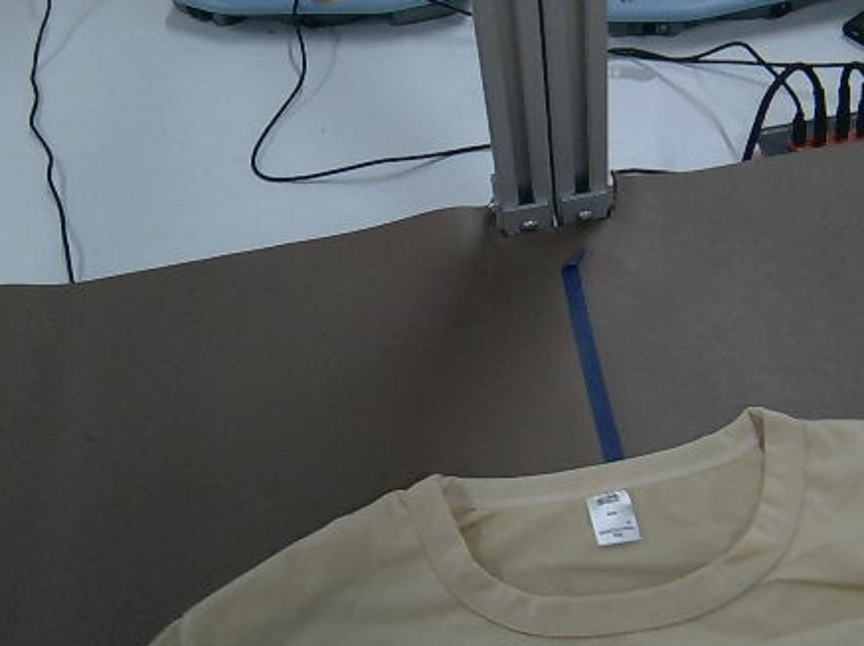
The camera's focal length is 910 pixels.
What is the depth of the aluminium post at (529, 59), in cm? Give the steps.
True size ≈ 6.2 cm
Opposite edges: (479, 60), (608, 58)
Apparent size = √((608 − 479)² + (60 − 58)²) = 129 px
Depth = focal length × true size / apparent size = 910 × 6.2 / 129 = 43.7 cm
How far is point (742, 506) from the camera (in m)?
0.429
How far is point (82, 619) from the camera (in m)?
0.446
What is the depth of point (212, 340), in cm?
53.0
